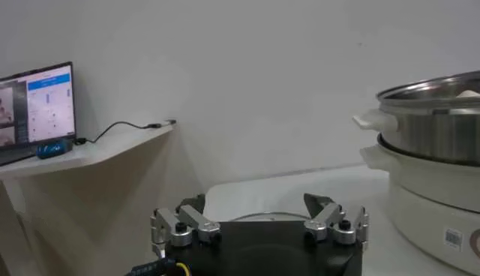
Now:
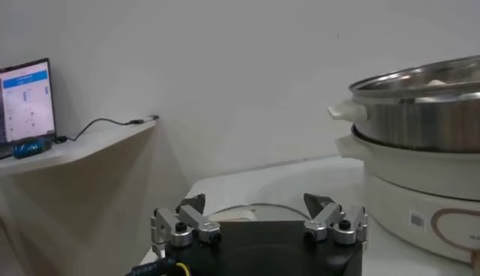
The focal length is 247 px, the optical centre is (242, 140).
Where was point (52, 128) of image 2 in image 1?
[72, 130]
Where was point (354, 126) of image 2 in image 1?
[380, 136]
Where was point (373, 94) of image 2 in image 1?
[402, 103]
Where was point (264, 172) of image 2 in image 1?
[280, 180]
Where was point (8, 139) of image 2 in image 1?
[30, 140]
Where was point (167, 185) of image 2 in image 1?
[181, 190]
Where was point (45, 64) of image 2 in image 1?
[68, 67]
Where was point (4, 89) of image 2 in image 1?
[28, 91]
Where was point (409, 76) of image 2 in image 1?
[440, 86]
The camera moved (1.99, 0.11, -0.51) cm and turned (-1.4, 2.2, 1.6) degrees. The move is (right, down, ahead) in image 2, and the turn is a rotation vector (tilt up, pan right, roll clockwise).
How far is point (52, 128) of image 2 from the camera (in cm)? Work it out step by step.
Same point in image 1: (72, 130)
Lens distortion: small
Without the rotation = (72, 130) rotated by (1.4, -2.2, -1.6) degrees = (57, 129)
Disparity in x = 57 - 52 = 5 px, too small to triangulate
Depth ≈ 70.7 cm
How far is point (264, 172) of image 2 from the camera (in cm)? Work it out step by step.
Same point in image 1: (280, 180)
Lens distortion: small
Without the rotation = (280, 180) rotated by (1.4, -2.2, -1.6) degrees = (271, 173)
Disparity in x = 271 - 264 = 7 px, too small to triangulate
Depth ≈ 70.6 cm
